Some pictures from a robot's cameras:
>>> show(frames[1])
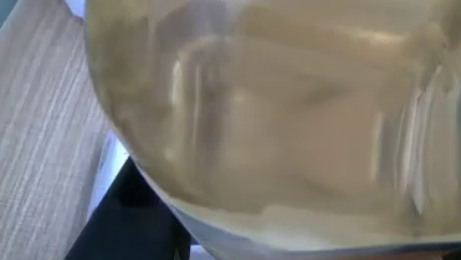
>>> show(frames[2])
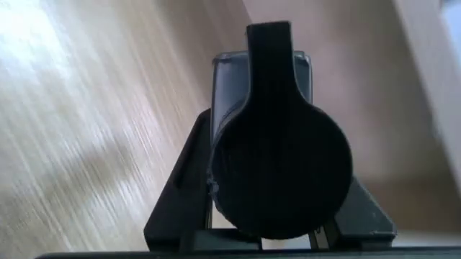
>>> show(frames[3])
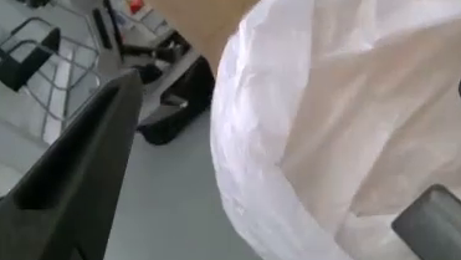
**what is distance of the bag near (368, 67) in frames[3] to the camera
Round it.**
about 0.25 m

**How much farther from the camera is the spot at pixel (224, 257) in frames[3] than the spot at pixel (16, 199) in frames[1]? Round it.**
1.02 m

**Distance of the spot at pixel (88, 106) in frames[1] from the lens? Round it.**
about 0.36 m

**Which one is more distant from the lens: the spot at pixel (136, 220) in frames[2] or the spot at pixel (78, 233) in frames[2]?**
the spot at pixel (136, 220) in frames[2]

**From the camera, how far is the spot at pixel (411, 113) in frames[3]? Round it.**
about 0.25 m

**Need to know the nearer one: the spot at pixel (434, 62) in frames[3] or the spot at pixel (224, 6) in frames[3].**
the spot at pixel (434, 62) in frames[3]

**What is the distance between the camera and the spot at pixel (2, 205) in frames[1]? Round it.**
about 0.29 m

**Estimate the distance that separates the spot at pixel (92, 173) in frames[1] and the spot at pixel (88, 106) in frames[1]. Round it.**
about 0.06 m

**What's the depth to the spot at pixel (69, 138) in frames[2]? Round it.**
about 0.22 m

